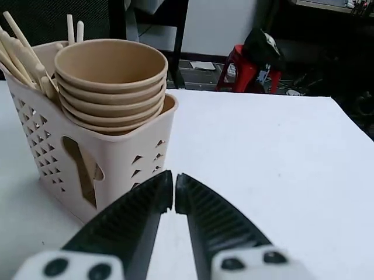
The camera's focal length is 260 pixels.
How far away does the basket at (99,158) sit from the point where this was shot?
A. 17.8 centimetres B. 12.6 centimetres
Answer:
A
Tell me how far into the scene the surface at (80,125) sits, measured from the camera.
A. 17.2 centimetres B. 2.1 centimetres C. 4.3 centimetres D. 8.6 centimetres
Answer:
A
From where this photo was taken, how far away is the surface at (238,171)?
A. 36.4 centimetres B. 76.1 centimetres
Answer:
A
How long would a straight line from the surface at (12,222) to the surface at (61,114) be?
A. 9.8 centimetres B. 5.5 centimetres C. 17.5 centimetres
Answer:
C
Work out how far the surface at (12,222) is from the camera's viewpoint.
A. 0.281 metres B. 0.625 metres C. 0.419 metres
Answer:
A
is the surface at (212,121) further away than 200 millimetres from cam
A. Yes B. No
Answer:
A
